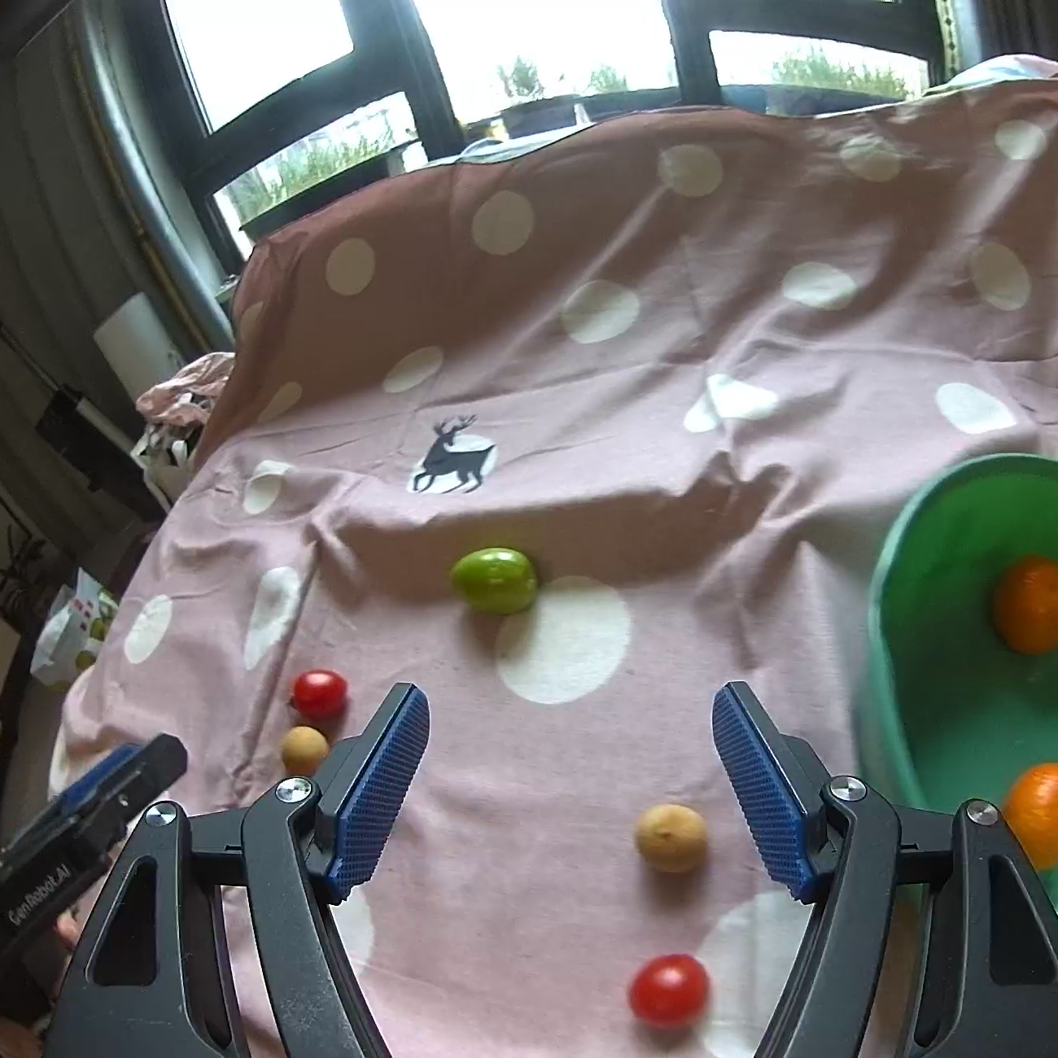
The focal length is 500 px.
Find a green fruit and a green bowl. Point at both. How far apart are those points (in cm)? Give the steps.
Green fruit: pixel (494, 578), depth ≈ 24.6 cm
Green bowl: pixel (959, 714), depth ≈ 16.4 cm
Gap in the image plane ≈ 21.5 cm
Depth gap = 24.6 − 16.4 = 8.2 cm
Straight-line distance = √(gap in the image plane² + depth gap²) = √(21.5² + 8.2²) = 23.0 cm
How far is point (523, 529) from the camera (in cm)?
26.6
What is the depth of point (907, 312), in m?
0.33
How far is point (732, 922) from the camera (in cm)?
13.8
